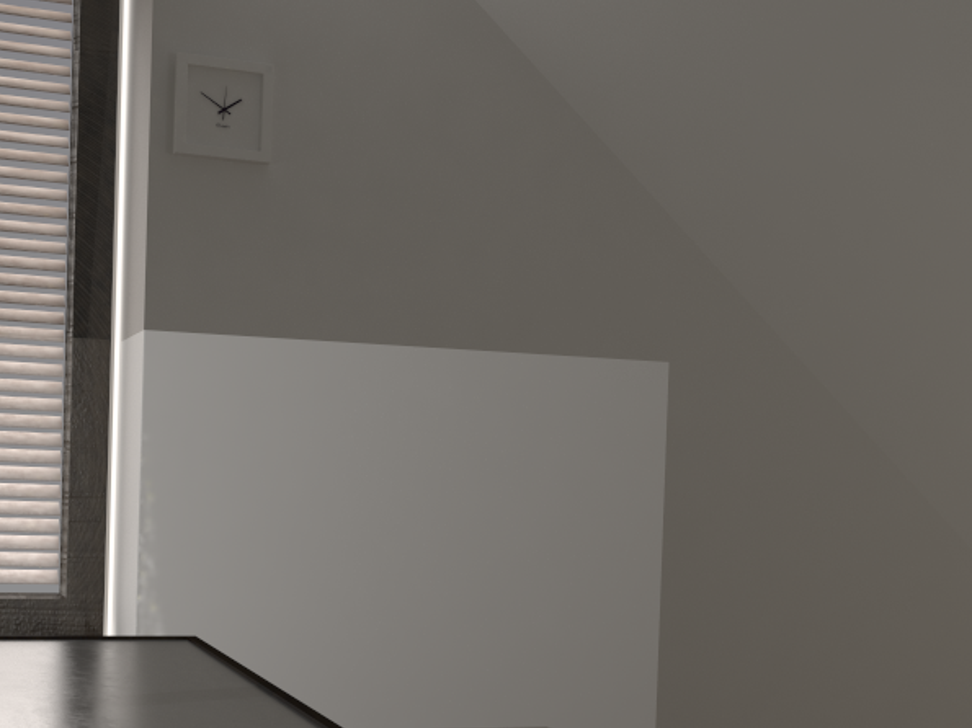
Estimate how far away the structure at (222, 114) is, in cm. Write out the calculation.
Edges: (219, 59), (219, 158)
Physical size ≈ 18.4 cm
Size in pixels = 158 - 59 = 99 px
Focal length ≈ 1450 px
Distance = focal length * physical size / size in pixels = 1450 * 18.4 / 99 = 269.5 cm
